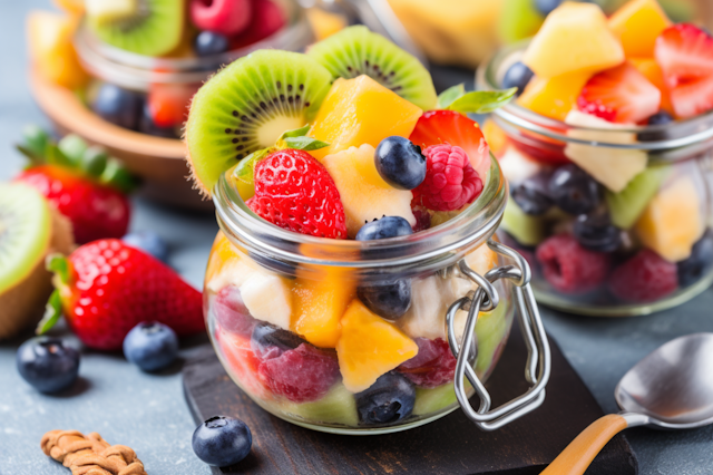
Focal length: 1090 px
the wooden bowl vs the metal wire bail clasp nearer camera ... The metal wire bail clasp
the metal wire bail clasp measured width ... 28 mm
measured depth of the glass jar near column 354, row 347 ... 297 mm
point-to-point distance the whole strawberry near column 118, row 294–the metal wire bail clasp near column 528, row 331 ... 144 mm
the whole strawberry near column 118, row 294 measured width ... 37 mm
